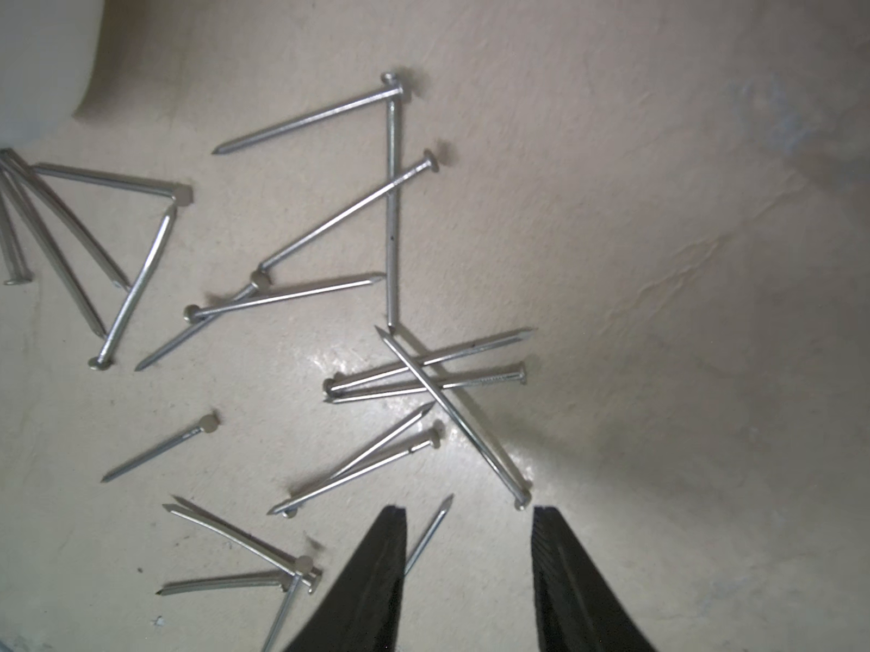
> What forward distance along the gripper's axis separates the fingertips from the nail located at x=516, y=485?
25 millimeters
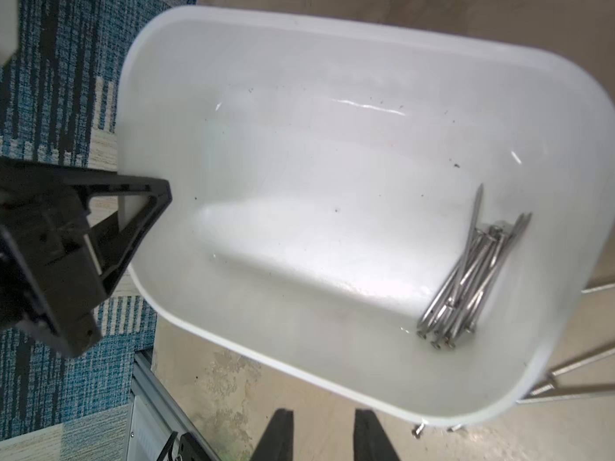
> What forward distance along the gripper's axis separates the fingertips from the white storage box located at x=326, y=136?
166 millimeters
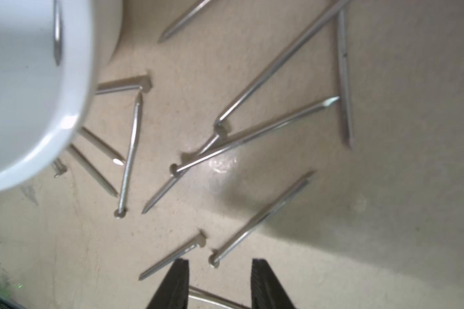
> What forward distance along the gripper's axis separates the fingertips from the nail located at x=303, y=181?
16 millimeters
